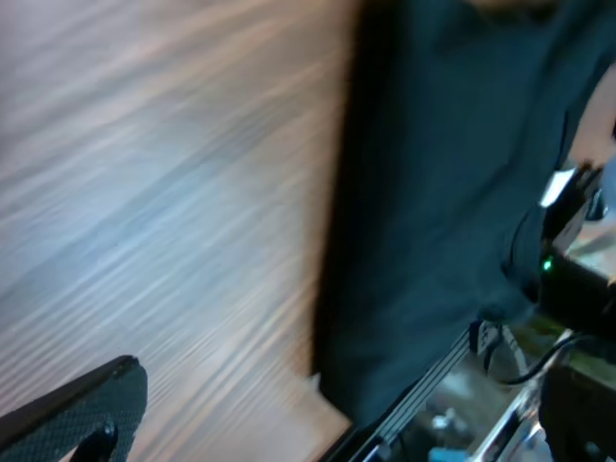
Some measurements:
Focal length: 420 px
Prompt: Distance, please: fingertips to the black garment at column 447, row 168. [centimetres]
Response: roughly 10.5cm

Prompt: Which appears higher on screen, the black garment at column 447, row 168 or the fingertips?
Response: the black garment at column 447, row 168

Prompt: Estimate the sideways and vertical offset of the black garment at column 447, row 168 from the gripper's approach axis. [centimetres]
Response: right by 4.2cm, then up by 2.1cm

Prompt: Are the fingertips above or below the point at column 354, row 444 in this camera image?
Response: above

